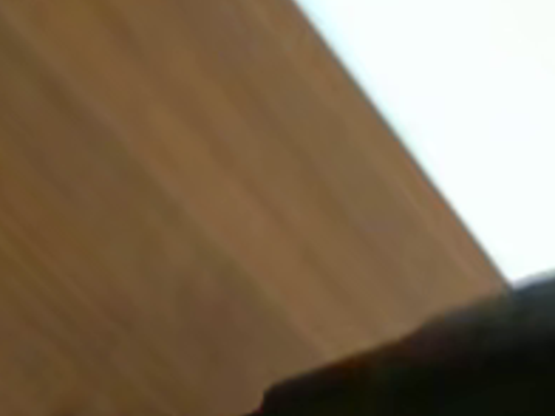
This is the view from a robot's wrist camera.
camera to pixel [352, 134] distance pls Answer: Its depth is about 53.9 cm.
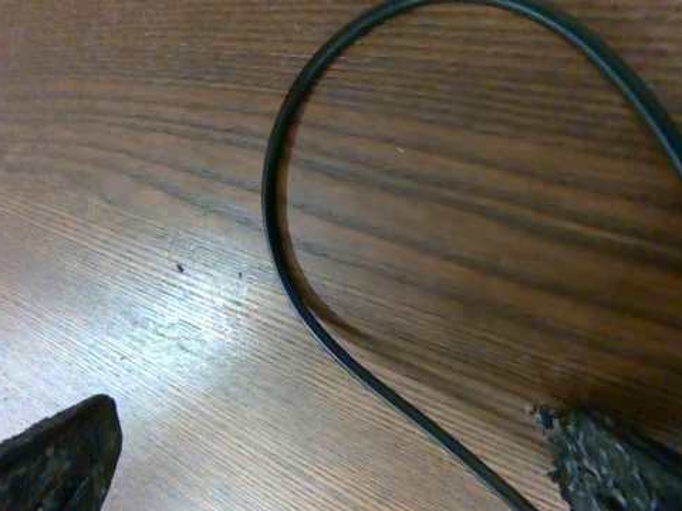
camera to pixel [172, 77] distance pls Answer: Its depth is about 14.3 cm.
